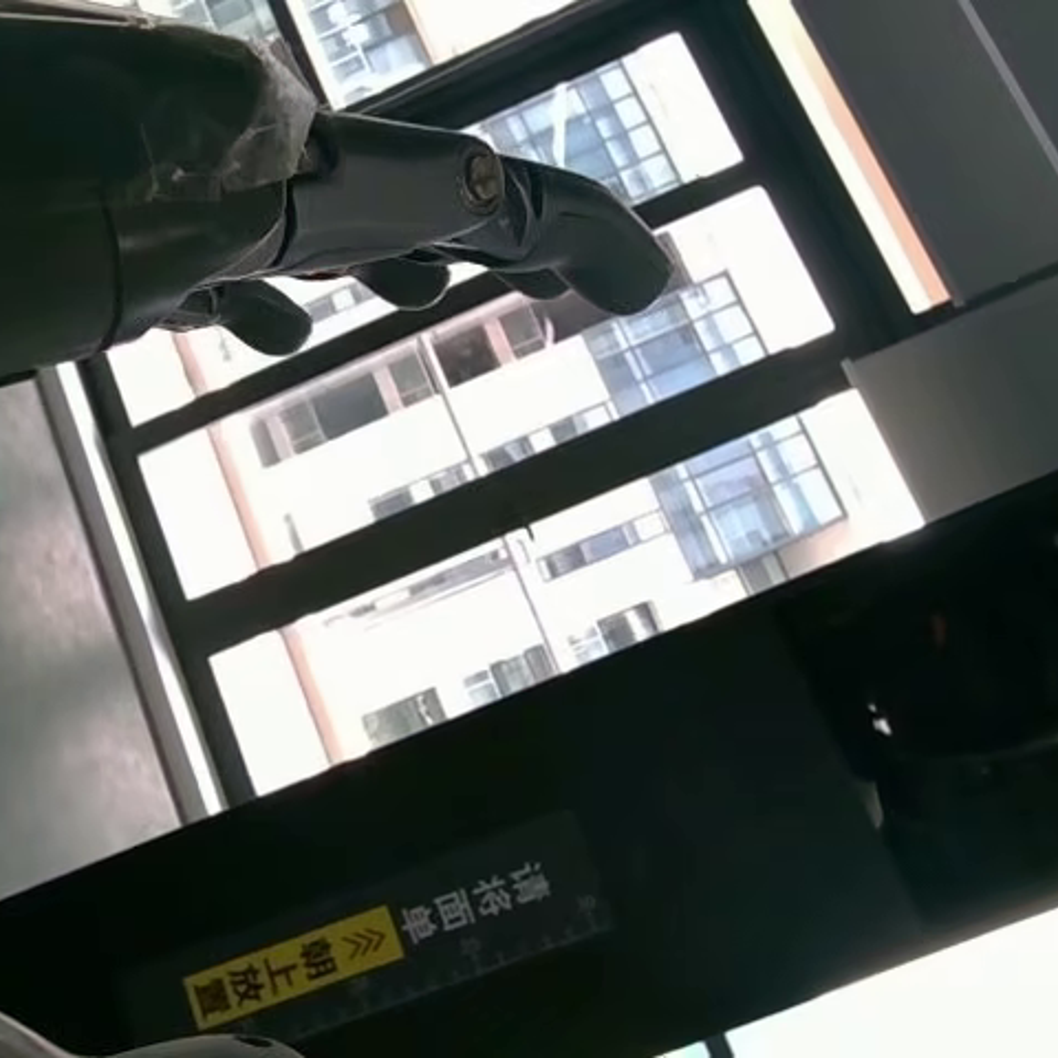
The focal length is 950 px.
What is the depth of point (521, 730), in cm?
34.8
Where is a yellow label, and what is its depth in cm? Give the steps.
Position in the image: (342, 948)
Endpoints: (189, 1006), (394, 931)
Size in pixels = sqrt((394 - 189)**2 + (1006 - 931)**2) = 218 px
Actual size ~ 8.2 cm
Depth = focal length * actual size / size in pixels = 950 * 8.2 / 218 = 35.7 cm
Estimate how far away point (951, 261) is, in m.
1.681
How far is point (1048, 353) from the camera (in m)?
1.594
